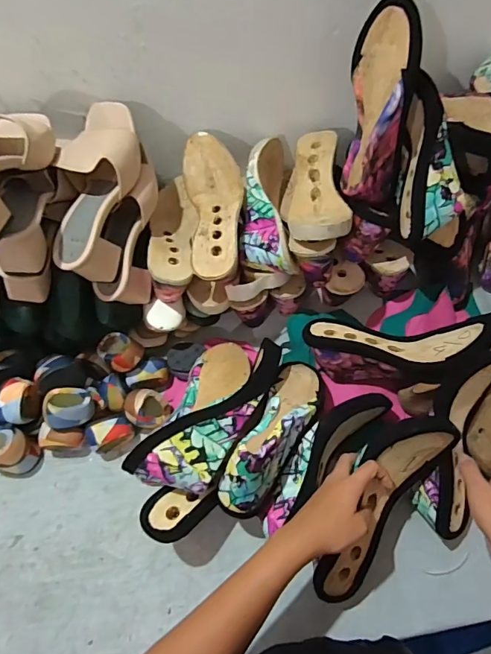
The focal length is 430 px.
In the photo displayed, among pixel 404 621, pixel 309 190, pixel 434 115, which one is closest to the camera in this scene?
pixel 404 621

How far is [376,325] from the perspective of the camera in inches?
26.84

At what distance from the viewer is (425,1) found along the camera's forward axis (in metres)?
0.58

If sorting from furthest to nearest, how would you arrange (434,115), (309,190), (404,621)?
(309,190), (434,115), (404,621)

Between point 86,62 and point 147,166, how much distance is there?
13.3 centimetres

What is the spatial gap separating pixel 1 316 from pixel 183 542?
0.40 metres

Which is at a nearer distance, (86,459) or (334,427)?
(334,427)

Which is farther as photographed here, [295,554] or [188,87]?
[188,87]

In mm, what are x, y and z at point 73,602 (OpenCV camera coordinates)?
(-213, 345, 542)

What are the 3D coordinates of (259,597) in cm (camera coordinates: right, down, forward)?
(1.3, 24.3, 37.3)

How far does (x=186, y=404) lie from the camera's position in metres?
0.59

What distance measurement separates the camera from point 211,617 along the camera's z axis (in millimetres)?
360

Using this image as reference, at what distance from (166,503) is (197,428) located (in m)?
0.09

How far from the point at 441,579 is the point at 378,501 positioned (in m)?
0.14

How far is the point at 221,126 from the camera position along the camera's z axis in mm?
680

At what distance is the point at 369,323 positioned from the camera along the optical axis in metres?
0.69

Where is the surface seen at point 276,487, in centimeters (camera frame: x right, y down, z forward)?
(4.0, 20.0, 52.5)

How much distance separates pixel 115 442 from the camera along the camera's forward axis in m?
0.62

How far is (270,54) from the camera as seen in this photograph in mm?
635

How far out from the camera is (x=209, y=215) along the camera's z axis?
0.62 metres

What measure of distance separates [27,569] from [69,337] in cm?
31.4

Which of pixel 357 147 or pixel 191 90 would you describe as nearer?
pixel 357 147

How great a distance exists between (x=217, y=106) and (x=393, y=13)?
0.864 feet
